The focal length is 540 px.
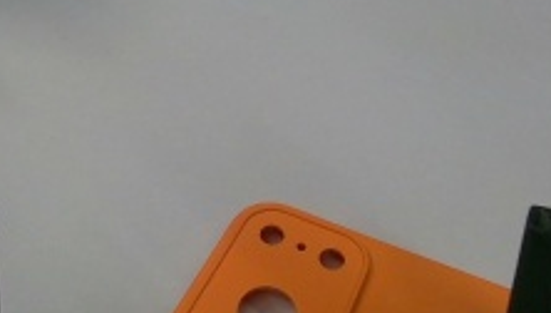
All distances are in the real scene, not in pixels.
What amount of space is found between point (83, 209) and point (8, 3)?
0.547ft

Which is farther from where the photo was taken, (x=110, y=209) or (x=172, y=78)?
(x=172, y=78)

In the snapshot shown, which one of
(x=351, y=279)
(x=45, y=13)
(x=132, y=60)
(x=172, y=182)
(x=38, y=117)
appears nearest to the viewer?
(x=351, y=279)

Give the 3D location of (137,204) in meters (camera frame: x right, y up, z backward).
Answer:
(-0.052, -0.018, -0.199)

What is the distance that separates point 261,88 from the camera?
0.807 feet

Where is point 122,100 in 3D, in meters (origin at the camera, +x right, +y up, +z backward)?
(-0.070, 0.025, -0.240)

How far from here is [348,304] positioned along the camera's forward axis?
6.25 inches

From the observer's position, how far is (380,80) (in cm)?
25.0

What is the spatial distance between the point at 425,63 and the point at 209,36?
4.08 inches

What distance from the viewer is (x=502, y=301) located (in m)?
0.16

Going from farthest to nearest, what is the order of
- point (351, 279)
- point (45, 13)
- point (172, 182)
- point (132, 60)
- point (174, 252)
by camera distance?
point (45, 13) > point (132, 60) > point (172, 182) > point (174, 252) > point (351, 279)

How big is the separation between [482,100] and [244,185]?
110mm

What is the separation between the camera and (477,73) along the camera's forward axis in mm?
255

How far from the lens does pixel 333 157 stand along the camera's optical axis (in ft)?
0.71

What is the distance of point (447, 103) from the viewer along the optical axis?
241 mm

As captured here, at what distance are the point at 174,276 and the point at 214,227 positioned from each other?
0.079 feet

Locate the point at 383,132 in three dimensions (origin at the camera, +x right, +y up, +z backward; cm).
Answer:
(4.3, 0.9, -22.8)

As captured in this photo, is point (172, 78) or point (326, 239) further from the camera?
point (172, 78)

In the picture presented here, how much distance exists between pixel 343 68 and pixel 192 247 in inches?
4.60

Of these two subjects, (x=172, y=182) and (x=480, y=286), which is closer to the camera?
(x=480, y=286)

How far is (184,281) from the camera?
0.581ft

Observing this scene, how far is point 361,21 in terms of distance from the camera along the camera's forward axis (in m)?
0.28

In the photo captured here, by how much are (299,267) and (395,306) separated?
30mm
